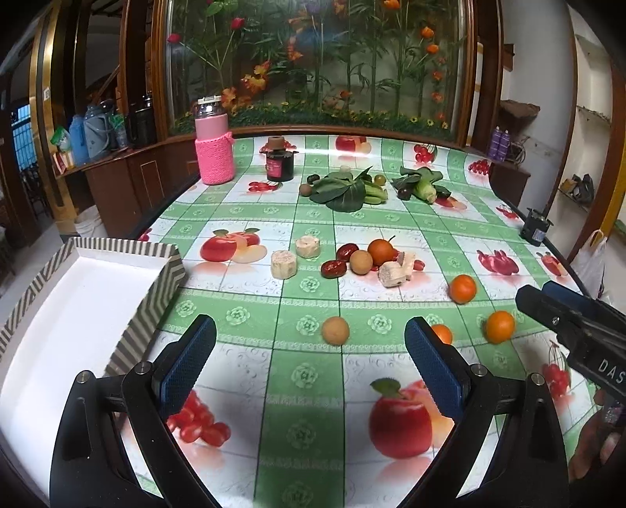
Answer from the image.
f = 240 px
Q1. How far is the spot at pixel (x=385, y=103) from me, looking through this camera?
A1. Approx. 1133 millimeters

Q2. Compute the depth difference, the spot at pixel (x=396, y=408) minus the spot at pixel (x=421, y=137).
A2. Approx. -1027 millimeters

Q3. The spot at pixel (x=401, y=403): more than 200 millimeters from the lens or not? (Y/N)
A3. N

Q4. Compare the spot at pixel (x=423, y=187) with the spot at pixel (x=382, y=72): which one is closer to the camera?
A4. The spot at pixel (x=423, y=187)

